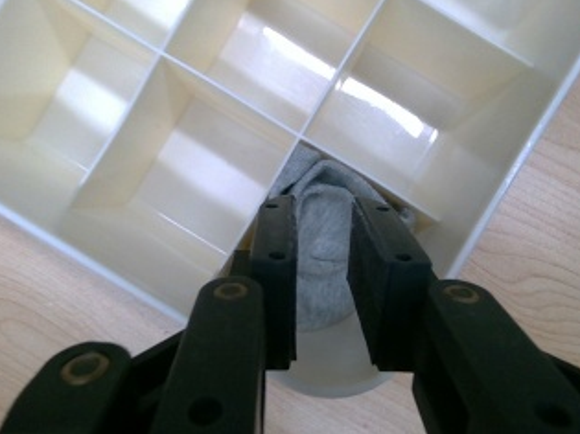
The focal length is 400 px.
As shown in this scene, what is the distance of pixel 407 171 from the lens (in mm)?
188

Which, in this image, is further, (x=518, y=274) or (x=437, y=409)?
(x=518, y=274)

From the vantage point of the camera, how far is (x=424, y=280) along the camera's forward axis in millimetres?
75

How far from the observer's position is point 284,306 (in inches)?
3.07

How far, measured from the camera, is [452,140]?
179 millimetres

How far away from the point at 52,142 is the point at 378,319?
17.9cm

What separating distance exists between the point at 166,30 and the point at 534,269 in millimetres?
208

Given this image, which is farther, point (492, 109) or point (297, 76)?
point (297, 76)

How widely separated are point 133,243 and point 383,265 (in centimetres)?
10.4

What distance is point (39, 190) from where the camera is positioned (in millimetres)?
140

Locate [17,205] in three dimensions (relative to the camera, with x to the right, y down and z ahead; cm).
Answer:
(-8.0, -0.4, 11.7)

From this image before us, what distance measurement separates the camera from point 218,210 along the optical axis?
0.19m

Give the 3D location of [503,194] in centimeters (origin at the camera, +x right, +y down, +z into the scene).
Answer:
(6.0, -0.7, 11.2)

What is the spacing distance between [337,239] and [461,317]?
0.08m

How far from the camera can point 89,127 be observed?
18.8 cm

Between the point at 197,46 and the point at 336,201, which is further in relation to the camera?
the point at 197,46

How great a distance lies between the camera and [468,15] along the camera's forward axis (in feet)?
0.61

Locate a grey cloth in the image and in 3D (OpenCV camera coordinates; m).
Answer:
(319, 245), at (0.011, 0.010, 0.143)
